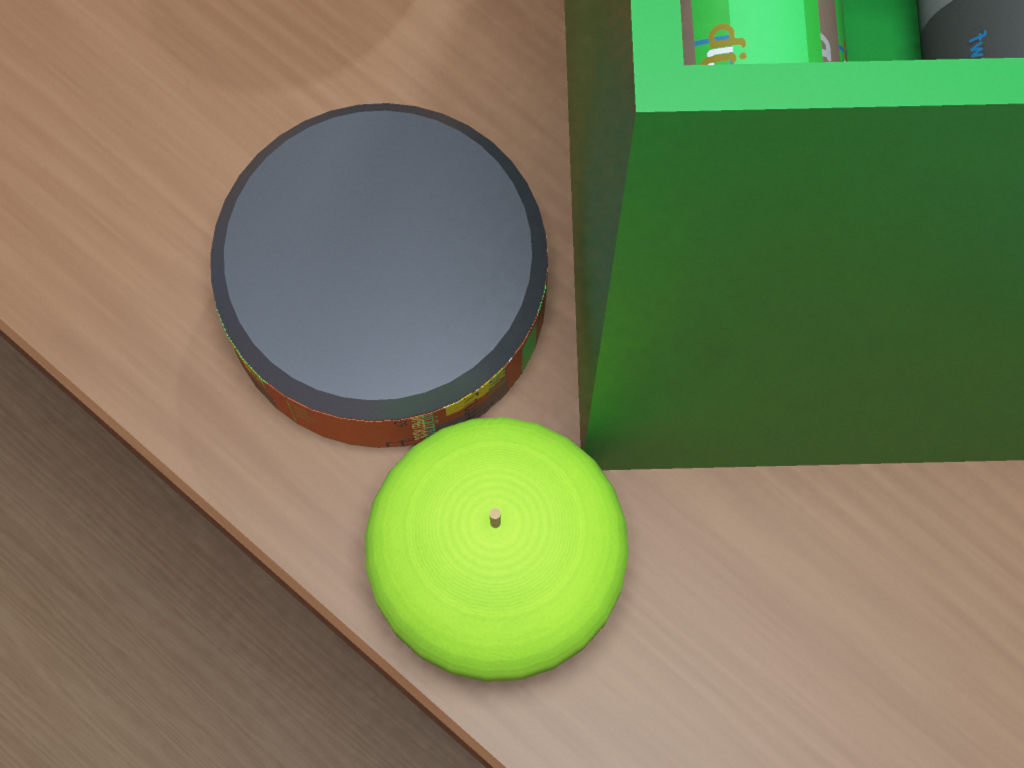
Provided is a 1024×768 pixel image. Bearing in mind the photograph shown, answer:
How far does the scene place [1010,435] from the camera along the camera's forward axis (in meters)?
0.452

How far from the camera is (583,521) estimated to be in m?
0.418

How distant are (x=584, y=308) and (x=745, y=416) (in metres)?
0.046

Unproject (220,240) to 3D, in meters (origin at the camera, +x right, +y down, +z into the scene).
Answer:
(-0.073, -0.036, 0.459)

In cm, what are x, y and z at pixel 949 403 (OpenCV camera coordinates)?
(10.1, 0.4, 42.2)

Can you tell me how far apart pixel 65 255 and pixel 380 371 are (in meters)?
0.104

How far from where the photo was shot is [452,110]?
50.5cm

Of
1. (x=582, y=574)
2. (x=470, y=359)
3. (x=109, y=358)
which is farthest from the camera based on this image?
(x=109, y=358)

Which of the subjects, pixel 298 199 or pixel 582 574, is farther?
pixel 298 199

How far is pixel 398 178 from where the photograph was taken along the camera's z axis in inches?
18.18

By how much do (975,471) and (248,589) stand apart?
0.667 meters

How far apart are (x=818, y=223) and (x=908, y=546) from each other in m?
0.182

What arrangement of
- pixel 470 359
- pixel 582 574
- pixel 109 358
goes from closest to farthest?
pixel 582 574, pixel 470 359, pixel 109 358

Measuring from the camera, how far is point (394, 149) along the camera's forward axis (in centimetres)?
46.4

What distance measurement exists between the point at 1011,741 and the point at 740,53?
7.23 inches

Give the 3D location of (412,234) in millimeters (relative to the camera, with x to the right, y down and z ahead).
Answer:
(-25, -37, 457)

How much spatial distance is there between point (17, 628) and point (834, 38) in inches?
29.71

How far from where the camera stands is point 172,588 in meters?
1.076

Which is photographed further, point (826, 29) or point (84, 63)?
point (84, 63)

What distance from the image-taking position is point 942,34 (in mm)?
462

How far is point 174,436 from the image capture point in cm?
47.9

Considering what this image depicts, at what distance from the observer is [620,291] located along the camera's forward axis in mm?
341
